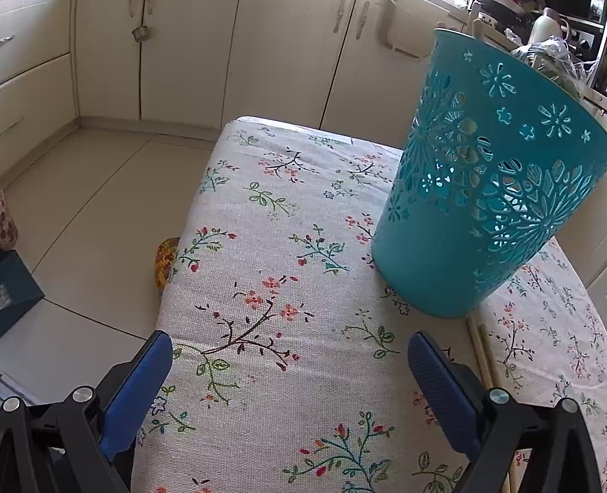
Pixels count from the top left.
(1) How far is it from the point at <331, 259> over to the teal cut-out basket at <489, 189>?
Solution: It's about 11.1 cm.
(2) When you look at this picture and think about how far things are from the camera, which would you say is nearer, the tiled floor at <100, 208> or the point at <331, 259>?
Solution: That's the point at <331, 259>.
(3) I'd like the distance from the camera to the teal cut-out basket at <489, 189>.
Solution: The teal cut-out basket at <489, 189> sits about 11.8 cm away.
(4) In the actual world, the point at <261, 223> is how far from the tiled floor at <100, 208>?
Solution: That's roughly 78.9 cm.
(5) Where along the depth axis is the floral tablecloth at <291, 275>, counting from the camera?
Solution: It's 17.8 cm away.
(6) For the point at <336, 45> and the point at <432, 97>, how much farther from the camera is the first?
Solution: By about 66.9 cm.
(7) How far is the point at <256, 227> from where the picture was taken?
Solution: That's 19.9 cm.
